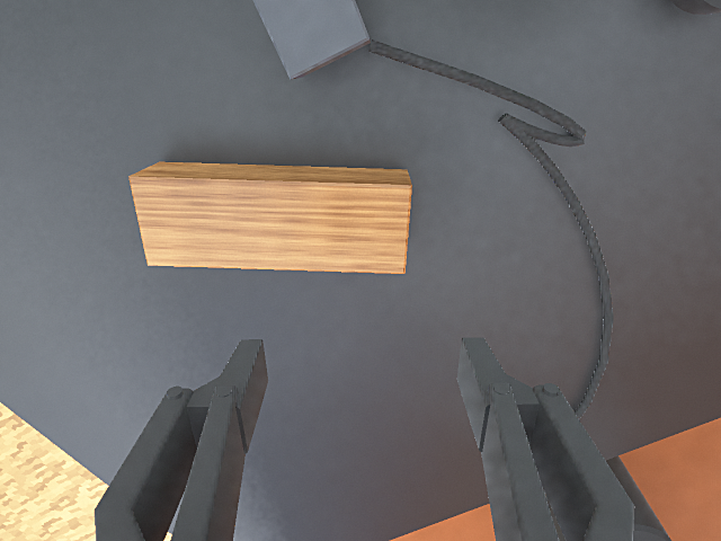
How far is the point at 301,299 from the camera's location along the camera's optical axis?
273 mm

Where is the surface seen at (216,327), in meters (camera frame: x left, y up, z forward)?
(0.095, -0.038, 0.284)

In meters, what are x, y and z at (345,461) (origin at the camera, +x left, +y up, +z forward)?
(0.012, -0.150, 0.337)

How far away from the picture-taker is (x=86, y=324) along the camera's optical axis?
28.6 centimetres

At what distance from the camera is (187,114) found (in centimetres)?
22.5

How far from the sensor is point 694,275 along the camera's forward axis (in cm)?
25.9

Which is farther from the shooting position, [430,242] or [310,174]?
[430,242]

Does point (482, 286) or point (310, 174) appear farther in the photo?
point (482, 286)

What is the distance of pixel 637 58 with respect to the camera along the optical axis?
0.21 m

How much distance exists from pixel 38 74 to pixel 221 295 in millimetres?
149

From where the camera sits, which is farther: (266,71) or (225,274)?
(225,274)

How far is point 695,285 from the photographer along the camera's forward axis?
0.859ft

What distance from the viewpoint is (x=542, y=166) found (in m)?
0.23

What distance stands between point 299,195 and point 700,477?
517 mm

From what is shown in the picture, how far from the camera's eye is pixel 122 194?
0.25 meters

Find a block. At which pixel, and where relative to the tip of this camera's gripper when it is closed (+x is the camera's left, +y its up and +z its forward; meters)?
(274, 216), offset (0.043, 0.061, 0.049)

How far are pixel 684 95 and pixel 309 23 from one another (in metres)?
0.19

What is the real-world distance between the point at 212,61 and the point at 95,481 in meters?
1.47
